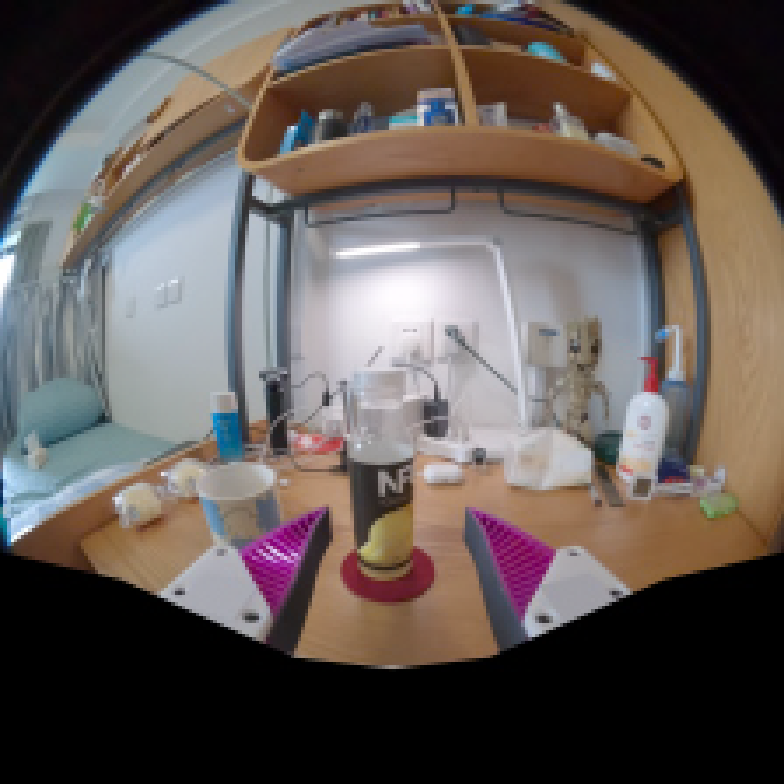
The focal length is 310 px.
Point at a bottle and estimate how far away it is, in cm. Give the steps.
Position in the image: (379, 442)
Opposite edges: (351, 474), (411, 474)
Apparent size = 411 - 351 = 60 px
Real size ≈ 4.5 cm
Depth = focal length * real size / apparent size = 310 * 4.5 / 60 = 23.2 cm
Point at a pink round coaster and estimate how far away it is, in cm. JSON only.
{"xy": [421, 579], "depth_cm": 24.1}
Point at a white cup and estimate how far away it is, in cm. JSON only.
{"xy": [250, 516], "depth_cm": 23.3}
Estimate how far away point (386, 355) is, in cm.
66.3
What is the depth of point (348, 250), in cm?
64.5
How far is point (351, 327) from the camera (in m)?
0.672
